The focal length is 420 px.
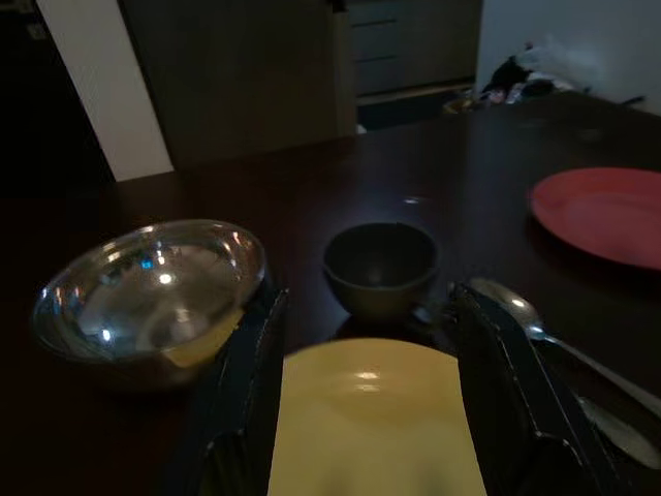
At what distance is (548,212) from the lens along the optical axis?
0.456 m

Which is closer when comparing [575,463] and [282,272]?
[575,463]

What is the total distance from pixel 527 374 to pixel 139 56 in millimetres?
1051

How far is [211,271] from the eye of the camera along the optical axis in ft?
1.199

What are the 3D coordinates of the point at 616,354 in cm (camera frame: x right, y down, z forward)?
(20.0, 7.8, 29.3)

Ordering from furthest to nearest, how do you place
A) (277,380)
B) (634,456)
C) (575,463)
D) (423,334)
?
(423,334)
(634,456)
(277,380)
(575,463)

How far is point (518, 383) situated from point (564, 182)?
0.505m

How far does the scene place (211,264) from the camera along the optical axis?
1.207 feet

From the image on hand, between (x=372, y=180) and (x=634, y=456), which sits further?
(x=372, y=180)

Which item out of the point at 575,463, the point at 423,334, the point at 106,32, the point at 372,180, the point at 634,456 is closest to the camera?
the point at 575,463

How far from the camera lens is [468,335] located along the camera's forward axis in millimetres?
93

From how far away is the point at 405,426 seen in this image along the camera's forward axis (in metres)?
0.258

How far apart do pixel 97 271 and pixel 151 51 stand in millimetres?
761

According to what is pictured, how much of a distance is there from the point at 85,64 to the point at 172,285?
768 mm

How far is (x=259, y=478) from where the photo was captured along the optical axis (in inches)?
2.80

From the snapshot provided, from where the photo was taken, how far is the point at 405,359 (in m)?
0.288

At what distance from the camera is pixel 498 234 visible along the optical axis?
436 mm

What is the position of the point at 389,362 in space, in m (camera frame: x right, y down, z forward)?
(0.039, 0.081, 0.288)

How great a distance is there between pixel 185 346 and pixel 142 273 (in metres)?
0.129

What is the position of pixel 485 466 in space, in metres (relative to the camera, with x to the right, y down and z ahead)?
(0.029, 0.043, 0.080)

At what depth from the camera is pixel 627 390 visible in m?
0.269

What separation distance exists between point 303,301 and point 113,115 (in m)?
0.812
